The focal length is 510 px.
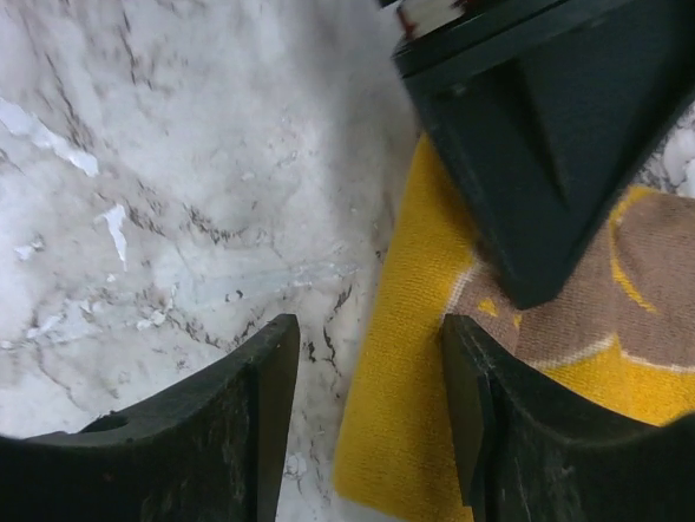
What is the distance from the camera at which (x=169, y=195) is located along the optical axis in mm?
174

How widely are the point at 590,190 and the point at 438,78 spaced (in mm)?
52

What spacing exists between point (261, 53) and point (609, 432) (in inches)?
6.39

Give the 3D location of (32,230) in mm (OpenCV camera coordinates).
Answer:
(-98, -9, 168)

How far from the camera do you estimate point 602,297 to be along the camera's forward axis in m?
0.168

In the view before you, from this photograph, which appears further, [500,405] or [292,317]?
[292,317]

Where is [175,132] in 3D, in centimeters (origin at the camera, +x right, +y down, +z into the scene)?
(-5.7, -4.2, 17.5)

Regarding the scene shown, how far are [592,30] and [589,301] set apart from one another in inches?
3.74

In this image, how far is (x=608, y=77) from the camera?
10.7cm

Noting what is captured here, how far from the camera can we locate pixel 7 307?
0.166 metres

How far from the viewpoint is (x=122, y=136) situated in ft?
0.566

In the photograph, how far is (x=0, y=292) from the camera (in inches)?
6.53

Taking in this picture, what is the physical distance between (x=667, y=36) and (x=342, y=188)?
108 mm

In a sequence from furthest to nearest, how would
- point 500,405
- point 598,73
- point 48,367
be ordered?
1. point 48,367
2. point 598,73
3. point 500,405

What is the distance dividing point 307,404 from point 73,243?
9.1 cm

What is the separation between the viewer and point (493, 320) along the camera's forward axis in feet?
0.505

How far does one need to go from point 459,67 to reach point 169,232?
0.369ft

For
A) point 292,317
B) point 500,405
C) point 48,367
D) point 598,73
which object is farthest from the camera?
point 48,367

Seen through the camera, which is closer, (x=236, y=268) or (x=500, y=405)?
(x=500, y=405)

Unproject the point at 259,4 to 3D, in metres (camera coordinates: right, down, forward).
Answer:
(-0.030, -0.089, 0.181)

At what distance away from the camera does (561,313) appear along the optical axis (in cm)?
16.5

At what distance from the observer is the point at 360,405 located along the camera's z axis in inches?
6.05
